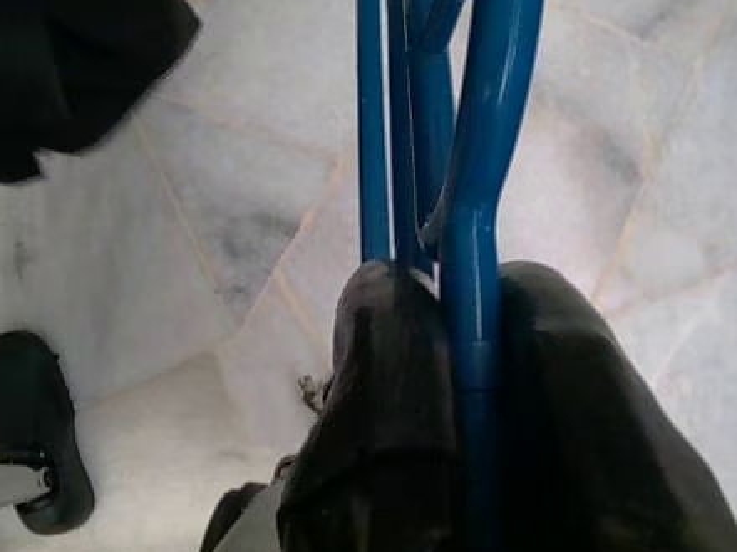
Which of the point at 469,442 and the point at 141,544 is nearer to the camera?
the point at 469,442

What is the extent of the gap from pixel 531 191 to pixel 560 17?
167 millimetres

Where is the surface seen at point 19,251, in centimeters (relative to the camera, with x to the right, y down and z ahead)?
(-33.8, -2.3, 65.8)

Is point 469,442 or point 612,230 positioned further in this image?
point 612,230

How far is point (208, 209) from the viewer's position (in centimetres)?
65.2

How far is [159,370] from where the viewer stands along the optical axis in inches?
25.78

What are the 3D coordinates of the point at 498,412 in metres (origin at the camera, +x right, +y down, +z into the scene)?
(0.014, 0.015, 0.073)

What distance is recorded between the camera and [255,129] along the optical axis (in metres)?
0.65

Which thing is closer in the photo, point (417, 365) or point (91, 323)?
point (417, 365)

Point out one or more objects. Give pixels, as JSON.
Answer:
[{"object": "blue hanger", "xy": [468, 156]}]

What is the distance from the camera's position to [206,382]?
0.65 m

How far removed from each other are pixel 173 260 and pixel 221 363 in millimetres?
110

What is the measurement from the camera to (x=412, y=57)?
0.412 ft

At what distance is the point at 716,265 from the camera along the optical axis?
65.1cm

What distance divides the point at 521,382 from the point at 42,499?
2.086 ft

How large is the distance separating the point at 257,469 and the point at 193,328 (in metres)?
0.15

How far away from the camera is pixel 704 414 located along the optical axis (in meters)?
0.66

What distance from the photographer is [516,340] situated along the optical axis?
7.4 centimetres
